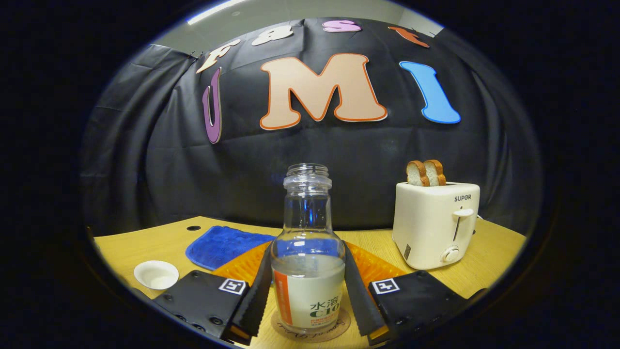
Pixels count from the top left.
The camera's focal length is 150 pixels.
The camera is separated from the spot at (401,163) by 347 mm.
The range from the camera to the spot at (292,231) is 110 mm.
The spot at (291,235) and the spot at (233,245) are 254 mm apart.
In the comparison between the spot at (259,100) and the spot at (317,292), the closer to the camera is the spot at (317,292).
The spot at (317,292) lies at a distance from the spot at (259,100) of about 523 mm.
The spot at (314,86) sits 328 mm from the camera.
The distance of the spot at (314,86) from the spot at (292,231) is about 435 mm.
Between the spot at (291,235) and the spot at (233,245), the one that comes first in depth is the spot at (291,235).
